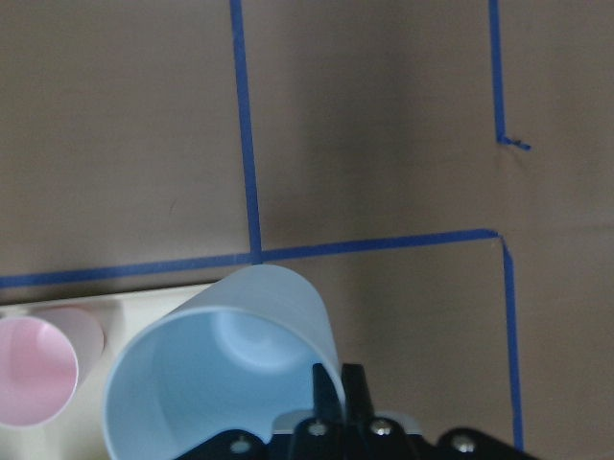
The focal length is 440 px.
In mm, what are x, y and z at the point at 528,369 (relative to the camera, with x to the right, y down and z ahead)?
(215, 136, 437)

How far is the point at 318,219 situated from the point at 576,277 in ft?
0.866

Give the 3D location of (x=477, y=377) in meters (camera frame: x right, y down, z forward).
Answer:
(0.163, 0.141, 0.431)

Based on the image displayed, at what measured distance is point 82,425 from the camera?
1.269 feet

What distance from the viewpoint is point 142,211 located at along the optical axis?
0.390 metres

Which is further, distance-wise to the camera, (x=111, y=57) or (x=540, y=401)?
(x=540, y=401)

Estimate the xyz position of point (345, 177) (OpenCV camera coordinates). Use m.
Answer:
(0.034, -0.050, 0.411)

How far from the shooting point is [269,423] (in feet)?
0.605

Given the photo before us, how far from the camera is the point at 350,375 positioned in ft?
0.483

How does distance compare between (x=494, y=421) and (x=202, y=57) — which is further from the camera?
(x=494, y=421)

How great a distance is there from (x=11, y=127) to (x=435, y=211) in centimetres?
38.1

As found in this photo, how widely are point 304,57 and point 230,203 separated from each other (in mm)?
149

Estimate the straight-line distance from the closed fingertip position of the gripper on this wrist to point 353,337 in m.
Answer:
0.261

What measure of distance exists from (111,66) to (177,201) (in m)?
0.129

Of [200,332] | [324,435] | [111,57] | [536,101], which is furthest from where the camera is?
[536,101]

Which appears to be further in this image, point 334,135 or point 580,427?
point 580,427

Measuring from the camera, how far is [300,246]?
408 mm

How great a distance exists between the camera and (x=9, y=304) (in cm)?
37.9

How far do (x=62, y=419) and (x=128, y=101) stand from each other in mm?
282

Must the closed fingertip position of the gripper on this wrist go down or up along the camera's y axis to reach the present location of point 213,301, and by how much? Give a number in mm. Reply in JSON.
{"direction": "up", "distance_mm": 34}

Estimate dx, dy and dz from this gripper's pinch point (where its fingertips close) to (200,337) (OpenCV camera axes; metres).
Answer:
(-0.061, -0.010, 0.040)

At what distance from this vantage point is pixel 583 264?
44.1 cm

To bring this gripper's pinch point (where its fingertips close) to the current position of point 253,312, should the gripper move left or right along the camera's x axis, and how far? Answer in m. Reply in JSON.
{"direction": "left", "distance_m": 0.030}

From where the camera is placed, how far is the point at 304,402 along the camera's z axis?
18.8 cm

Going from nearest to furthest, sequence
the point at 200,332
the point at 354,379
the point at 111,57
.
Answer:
the point at 354,379 < the point at 200,332 < the point at 111,57

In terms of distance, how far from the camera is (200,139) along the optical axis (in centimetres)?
39.5

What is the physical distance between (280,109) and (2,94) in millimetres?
235
